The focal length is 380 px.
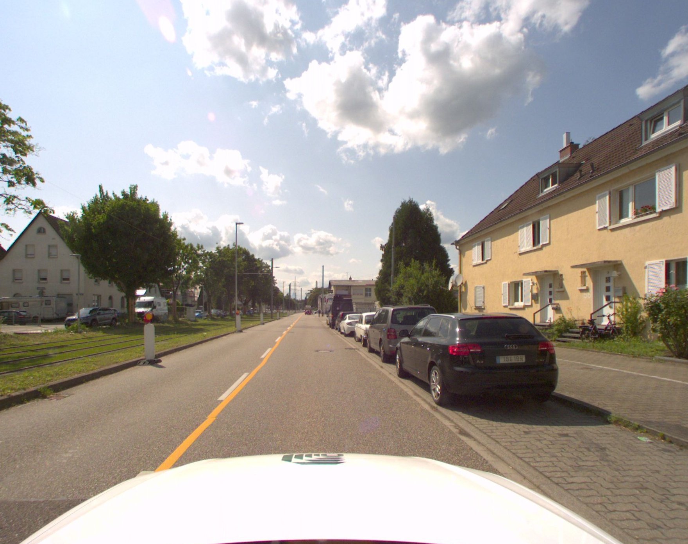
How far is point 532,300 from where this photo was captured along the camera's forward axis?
19.9 metres

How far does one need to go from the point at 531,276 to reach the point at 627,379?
1341 centimetres

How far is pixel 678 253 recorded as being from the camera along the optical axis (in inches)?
501

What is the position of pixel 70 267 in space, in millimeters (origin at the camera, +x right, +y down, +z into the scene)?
(-32147, -544, 41650)

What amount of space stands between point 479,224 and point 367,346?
1813cm

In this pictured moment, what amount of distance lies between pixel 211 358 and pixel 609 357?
452 inches

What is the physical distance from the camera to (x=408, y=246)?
40687mm

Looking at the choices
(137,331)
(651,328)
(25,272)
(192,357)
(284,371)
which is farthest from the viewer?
(25,272)

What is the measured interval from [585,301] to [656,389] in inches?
424

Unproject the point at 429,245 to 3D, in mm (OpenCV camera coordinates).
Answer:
(8863, -2620, 42168)

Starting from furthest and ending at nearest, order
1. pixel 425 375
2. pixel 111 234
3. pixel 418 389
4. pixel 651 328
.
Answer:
pixel 111 234 → pixel 651 328 → pixel 418 389 → pixel 425 375

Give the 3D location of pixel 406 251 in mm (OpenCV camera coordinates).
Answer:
(6224, -1932, 40751)

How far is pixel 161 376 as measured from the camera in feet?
28.5

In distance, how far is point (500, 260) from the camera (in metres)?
23.3

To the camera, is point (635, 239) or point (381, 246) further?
point (381, 246)

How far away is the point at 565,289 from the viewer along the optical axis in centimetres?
1757

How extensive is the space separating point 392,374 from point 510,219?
53.0 feet

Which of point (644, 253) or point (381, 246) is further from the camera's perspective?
point (381, 246)

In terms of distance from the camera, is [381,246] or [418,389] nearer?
[418,389]

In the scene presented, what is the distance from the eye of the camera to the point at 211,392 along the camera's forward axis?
6.92 meters

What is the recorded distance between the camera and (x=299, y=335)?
22744 millimetres

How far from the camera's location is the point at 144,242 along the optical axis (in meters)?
30.8

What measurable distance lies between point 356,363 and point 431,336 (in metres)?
4.77
